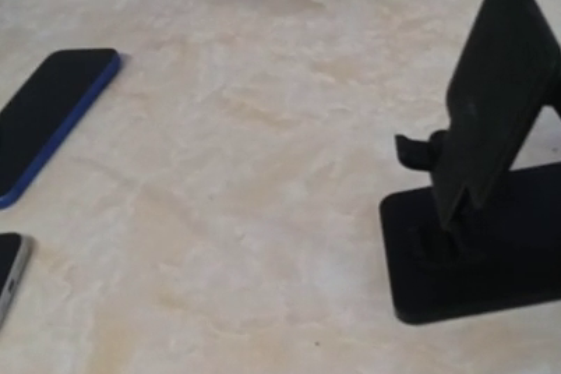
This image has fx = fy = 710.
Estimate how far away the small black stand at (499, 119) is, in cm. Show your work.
Real size ≈ 11.9 cm
Edge pixels: (480, 8), (533, 304)
Apparent size = √((533 - 480)² + (304 - 8)²) = 301 px
Depth = focal length · real size / apparent size = 710 · 11.9 / 301 = 28.1 cm
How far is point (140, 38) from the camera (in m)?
0.511
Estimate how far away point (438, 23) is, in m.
0.425
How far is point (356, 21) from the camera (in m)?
0.449
